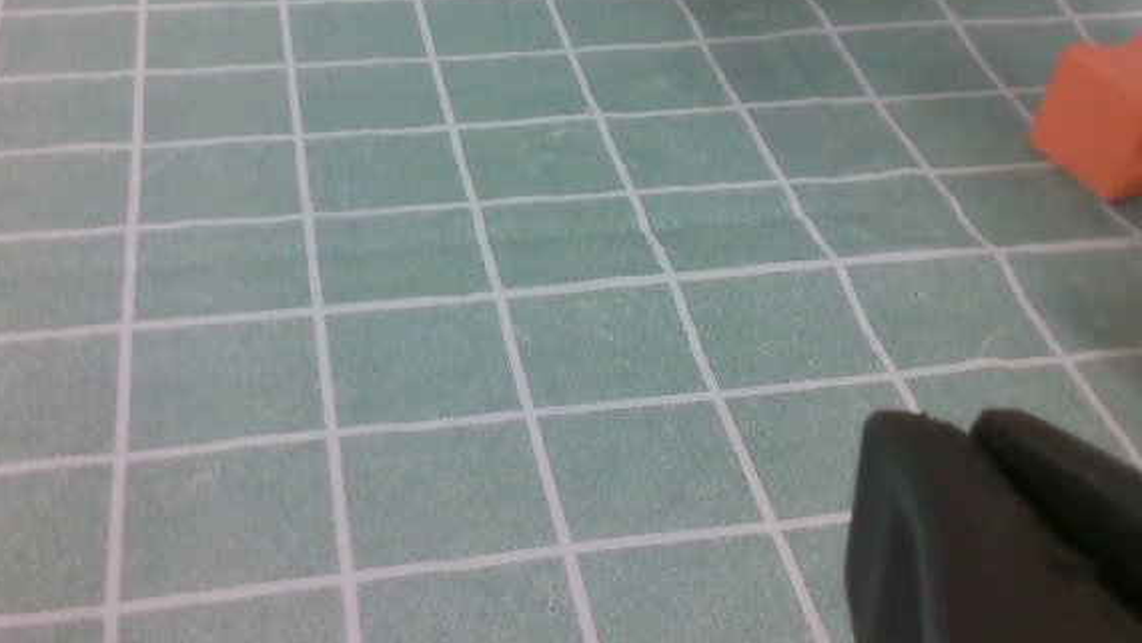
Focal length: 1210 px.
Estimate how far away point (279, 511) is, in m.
0.273
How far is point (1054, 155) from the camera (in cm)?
38.0
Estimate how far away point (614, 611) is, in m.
0.259
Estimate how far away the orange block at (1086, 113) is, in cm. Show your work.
Real span ~ 4.2 cm
Edge pixels: (1086, 45), (1086, 185)
Span in the image = 185 - 45 = 140 px
Depth = focal length * real span / span in the image = 1210 * 4.2 / 140 = 36.3 cm
